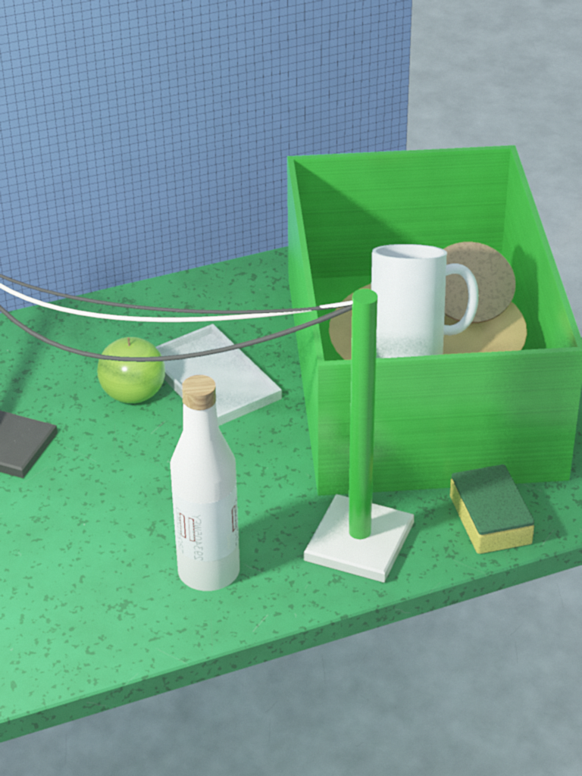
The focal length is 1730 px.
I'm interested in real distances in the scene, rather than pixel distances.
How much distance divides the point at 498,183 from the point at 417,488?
417 mm

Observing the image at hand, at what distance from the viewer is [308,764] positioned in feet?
7.416

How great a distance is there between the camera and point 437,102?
357.1 cm

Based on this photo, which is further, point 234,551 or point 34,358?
point 34,358

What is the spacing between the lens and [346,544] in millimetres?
1694

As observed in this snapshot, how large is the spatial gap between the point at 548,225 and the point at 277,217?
3.316ft

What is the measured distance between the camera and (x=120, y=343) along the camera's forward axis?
186.1cm

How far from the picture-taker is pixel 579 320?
299.5 centimetres

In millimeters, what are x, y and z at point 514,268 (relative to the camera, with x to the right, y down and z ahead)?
(256, -136, 1980)

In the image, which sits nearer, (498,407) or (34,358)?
(498,407)

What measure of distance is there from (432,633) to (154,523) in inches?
31.46

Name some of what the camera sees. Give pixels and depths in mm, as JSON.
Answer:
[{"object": "coaster", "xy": [486, 278], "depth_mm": 1866}, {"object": "bottle", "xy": [204, 493], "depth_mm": 1587}]

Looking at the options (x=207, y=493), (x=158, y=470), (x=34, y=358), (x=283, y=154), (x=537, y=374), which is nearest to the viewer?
(x=207, y=493)

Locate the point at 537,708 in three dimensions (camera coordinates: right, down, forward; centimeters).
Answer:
(33.2, 43.0, 233.0)

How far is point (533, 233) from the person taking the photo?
1.865 meters

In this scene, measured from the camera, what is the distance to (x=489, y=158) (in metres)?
1.970

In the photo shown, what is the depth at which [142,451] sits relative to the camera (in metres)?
1.825

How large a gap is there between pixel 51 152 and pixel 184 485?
0.708 m
